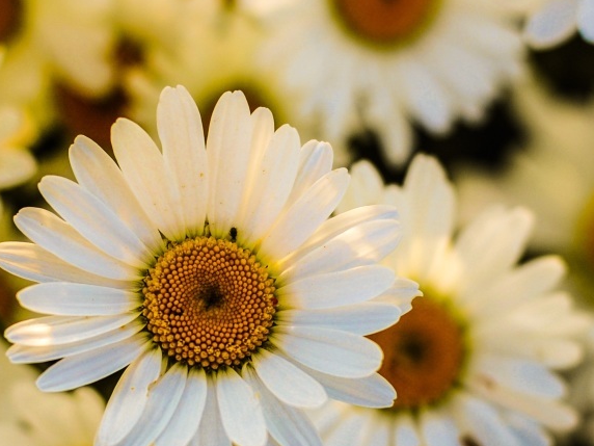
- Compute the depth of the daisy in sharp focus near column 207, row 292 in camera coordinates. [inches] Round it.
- 7 inches
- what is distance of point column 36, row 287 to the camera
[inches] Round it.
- 7 inches
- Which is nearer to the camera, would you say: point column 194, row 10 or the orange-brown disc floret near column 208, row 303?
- the orange-brown disc floret near column 208, row 303
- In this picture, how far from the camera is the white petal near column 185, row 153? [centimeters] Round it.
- 19 centimeters
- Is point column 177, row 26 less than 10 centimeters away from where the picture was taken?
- no
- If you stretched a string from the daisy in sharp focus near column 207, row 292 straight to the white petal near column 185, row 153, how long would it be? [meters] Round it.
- 0.02 meters
